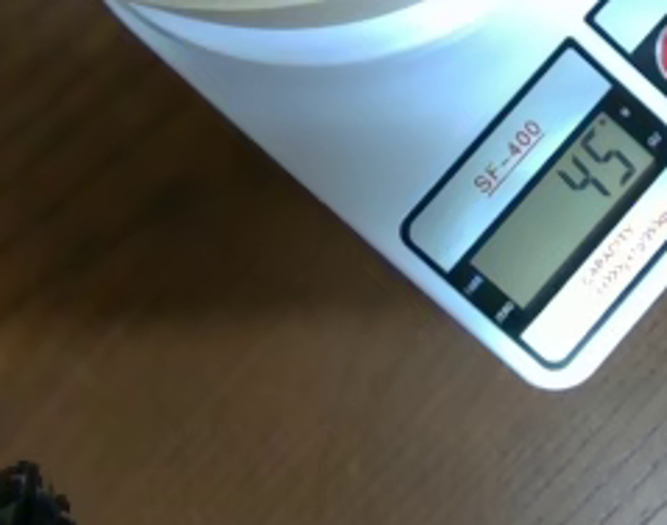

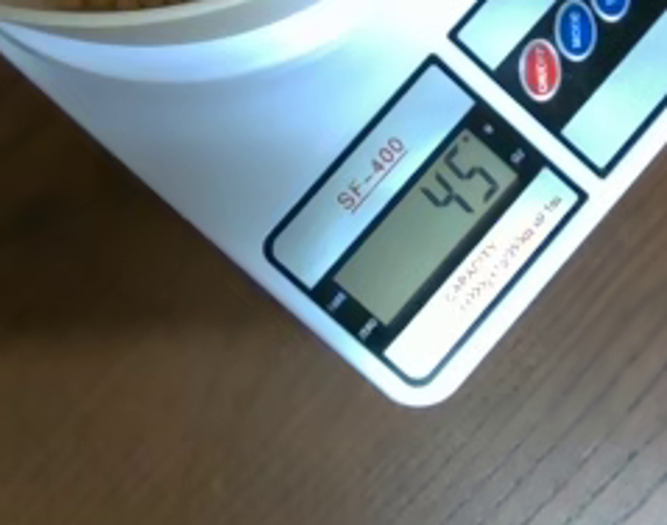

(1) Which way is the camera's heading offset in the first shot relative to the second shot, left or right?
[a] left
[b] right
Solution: a
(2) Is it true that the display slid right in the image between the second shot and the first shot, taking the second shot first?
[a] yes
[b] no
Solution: a
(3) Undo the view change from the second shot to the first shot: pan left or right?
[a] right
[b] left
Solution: a
